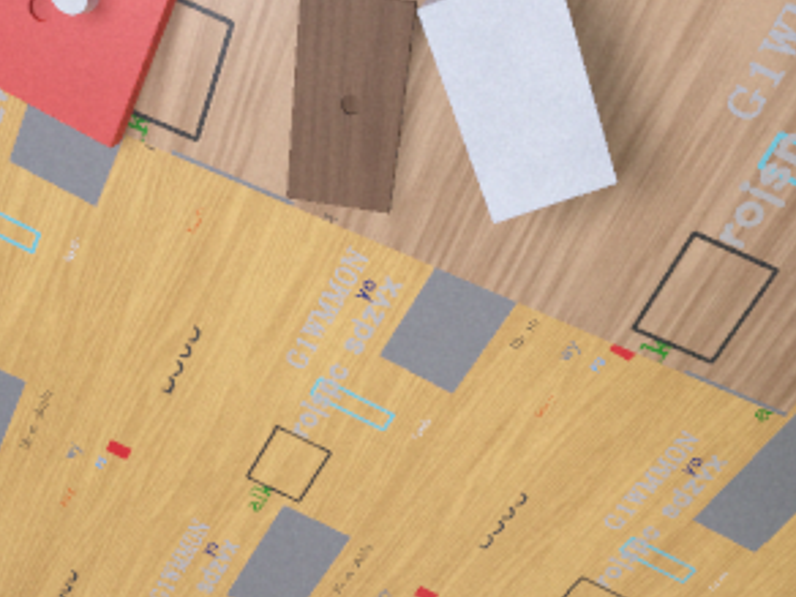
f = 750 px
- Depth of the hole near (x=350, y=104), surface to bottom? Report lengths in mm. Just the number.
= 5
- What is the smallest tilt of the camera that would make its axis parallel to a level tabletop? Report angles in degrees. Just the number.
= 64
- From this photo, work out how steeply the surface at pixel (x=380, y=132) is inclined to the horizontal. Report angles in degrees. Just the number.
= 0
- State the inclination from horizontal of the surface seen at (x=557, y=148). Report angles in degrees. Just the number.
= 0
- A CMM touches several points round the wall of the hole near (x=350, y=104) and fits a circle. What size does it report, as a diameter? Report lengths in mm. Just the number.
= 11
